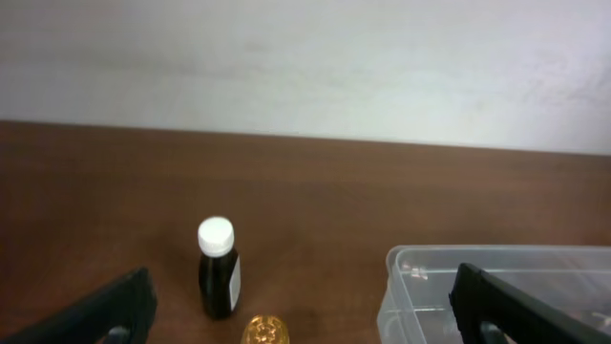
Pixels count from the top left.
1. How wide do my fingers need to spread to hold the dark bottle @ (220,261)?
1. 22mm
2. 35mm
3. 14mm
2
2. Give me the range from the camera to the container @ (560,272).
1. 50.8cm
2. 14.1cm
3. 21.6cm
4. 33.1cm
4
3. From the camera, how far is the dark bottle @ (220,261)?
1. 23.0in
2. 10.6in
2
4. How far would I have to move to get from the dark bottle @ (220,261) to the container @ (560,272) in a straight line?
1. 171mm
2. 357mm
2
